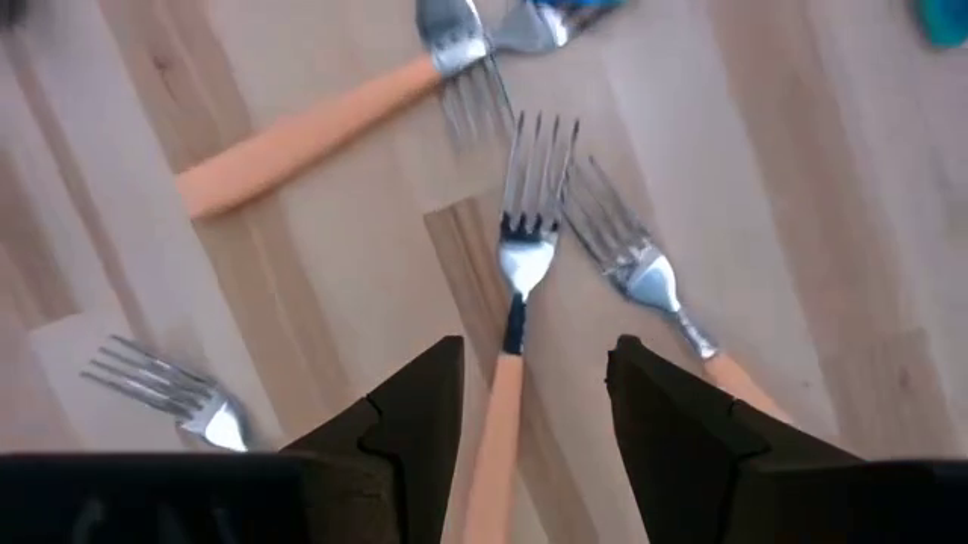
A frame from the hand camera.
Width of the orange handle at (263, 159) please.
about 1.9 cm

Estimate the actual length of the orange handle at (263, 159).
about 11.6 cm

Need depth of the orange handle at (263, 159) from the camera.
about 19.9 cm

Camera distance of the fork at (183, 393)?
about 21.1 cm

